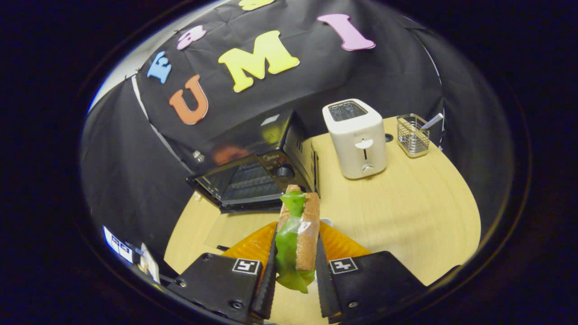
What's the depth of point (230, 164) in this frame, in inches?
The distance between the lens and point (230, 164) is 11 in.
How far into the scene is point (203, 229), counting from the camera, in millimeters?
From where the picture was taken, point (203, 229) is about 445 mm away.
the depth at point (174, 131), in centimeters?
Point (174, 131) lies at roughly 77 cm from the camera.
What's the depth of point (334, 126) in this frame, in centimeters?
From where the picture was taken, point (334, 126) is about 31 cm away.
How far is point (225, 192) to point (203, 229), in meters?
The actual distance between point (225, 192) and point (203, 229) is close to 0.22 m.
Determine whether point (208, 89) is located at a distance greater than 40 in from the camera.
No.
